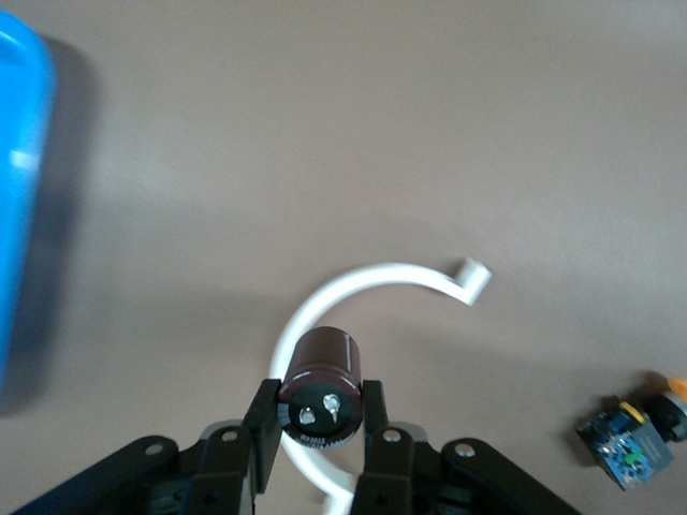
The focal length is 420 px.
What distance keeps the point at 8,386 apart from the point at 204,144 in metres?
0.218

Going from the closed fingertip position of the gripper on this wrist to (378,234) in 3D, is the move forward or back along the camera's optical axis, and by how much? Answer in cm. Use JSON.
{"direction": "forward", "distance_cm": 12.0}

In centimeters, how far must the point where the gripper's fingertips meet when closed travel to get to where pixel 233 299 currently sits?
14.4

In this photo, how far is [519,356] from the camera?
0.290 m

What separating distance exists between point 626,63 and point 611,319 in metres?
0.174

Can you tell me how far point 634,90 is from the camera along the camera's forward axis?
27.9 centimetres

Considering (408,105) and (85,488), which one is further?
(408,105)

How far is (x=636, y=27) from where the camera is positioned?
276 mm

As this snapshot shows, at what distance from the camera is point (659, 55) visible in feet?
0.909

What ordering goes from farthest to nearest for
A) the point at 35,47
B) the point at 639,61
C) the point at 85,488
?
1. the point at 639,61
2. the point at 35,47
3. the point at 85,488

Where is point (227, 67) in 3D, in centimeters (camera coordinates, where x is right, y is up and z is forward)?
(-8.0, 13.1, 27.6)

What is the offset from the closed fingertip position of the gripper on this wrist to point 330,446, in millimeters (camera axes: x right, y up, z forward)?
(4, -4, -17)

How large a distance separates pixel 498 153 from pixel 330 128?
0.378 feet

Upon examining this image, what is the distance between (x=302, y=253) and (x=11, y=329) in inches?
8.23

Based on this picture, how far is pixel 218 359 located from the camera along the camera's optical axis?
0.948 ft

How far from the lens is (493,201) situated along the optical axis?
28.3cm

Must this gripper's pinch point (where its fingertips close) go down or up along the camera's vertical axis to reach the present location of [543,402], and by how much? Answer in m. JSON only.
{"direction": "down", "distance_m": 0.037}

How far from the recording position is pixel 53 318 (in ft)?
0.937

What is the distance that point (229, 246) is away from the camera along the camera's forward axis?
11.19 inches

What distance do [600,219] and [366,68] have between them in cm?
19.0

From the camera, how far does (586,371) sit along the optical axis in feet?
0.953

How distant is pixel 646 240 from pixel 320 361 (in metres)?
0.259

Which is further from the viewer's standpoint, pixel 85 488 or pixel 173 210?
pixel 173 210

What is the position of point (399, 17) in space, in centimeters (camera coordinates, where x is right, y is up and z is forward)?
(3.5, 16.3, 27.5)

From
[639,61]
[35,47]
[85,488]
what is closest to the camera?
[85,488]

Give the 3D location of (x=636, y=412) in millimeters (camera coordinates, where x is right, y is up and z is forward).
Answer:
(191, -99, 272)

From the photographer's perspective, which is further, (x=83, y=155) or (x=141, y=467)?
(x=83, y=155)
